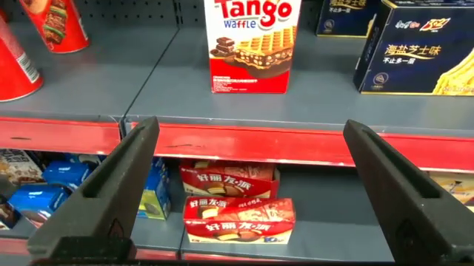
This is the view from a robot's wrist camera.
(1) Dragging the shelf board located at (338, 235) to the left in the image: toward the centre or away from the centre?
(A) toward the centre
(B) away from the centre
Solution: (A)
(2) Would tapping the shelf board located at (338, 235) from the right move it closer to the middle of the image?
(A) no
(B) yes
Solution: (B)
